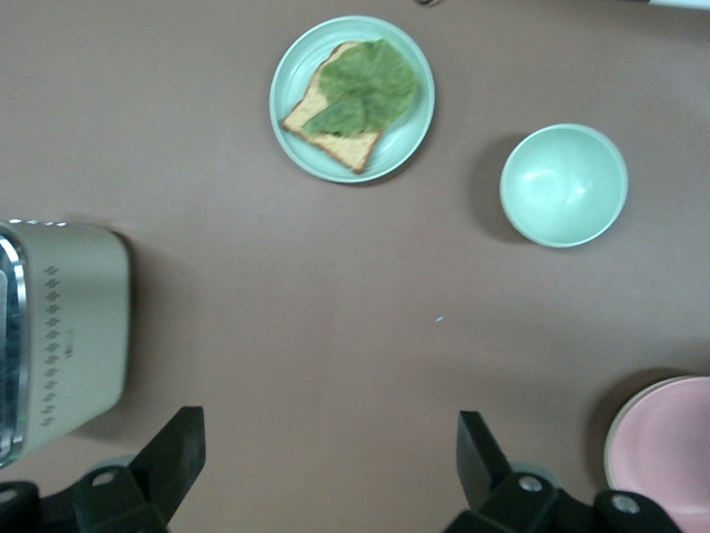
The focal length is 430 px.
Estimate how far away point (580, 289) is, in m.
0.530
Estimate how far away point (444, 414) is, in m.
0.551
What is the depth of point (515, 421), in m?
0.543
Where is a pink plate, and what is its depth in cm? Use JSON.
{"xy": [657, 454], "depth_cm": 51.3}
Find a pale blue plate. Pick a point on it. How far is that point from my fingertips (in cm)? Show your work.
Where the fingertips would meet: pixel (331, 433), depth ≈ 16.4 cm
Pale blue plate: pixel (403, 138), depth ≈ 53.2 cm
Forward = object depth − fingertip depth = 53.2 − 16.4 = 36.8 cm
Right of the fingertips ≈ 6.6 cm
Down from the fingertips ≈ -22.7 cm
Distance = √(forward² + right² + down²) = √(36.8² + 6.6² + (-22.7)²) = 43.7 cm
